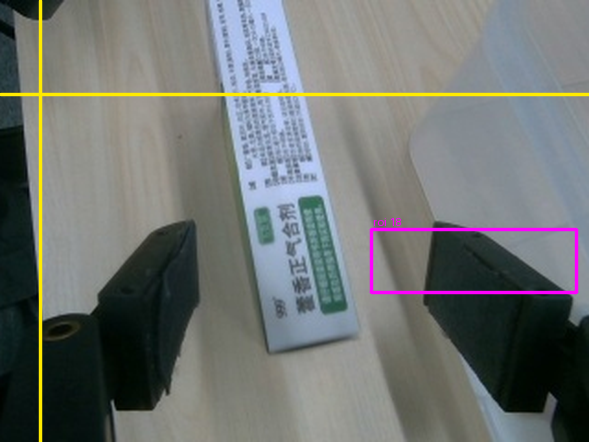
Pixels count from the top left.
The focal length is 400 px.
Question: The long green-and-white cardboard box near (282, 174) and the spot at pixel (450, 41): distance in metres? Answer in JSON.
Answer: {"answer_m": 0.209}

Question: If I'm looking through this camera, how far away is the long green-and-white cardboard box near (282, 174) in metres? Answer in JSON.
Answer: {"answer_m": 0.123}

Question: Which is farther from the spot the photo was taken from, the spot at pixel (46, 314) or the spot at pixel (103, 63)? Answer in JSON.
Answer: {"answer": "spot at pixel (103, 63)"}

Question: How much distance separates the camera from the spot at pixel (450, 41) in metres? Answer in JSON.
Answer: {"answer_m": 0.269}

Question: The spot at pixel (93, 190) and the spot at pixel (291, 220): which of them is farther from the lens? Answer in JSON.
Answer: {"answer": "spot at pixel (93, 190)"}

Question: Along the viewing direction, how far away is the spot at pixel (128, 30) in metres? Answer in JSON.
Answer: {"answer_m": 0.243}

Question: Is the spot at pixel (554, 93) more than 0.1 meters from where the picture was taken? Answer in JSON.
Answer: {"answer": true}

